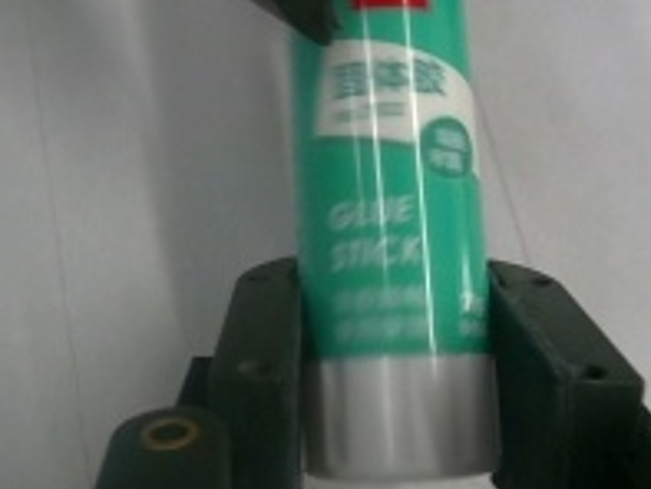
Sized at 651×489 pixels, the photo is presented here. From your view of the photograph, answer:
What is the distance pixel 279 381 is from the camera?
6.4 centimetres

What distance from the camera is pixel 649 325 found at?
0.157m

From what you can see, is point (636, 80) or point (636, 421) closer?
point (636, 421)

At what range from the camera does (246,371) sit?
0.067 meters

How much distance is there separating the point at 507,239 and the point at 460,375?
82 mm

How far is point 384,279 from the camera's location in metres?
0.076

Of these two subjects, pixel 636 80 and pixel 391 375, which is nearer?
pixel 391 375

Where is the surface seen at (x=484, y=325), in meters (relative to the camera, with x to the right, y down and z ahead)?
(0.018, 0.009, 0.080)

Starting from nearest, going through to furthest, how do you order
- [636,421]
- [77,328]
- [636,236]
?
1. [636,421]
2. [77,328]
3. [636,236]

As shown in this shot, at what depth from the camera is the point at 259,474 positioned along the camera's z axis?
0.064 metres

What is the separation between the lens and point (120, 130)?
132 millimetres

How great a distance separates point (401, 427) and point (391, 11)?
46 mm

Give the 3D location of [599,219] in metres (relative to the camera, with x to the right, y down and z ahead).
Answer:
(0.062, -0.005, 0.163)

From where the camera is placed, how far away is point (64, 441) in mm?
111

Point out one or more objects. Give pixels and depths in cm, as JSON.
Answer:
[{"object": "glue stick", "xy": [398, 216], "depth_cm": 7.8}]

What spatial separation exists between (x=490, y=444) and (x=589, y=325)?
0.017 metres

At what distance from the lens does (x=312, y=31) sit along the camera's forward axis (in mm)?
81
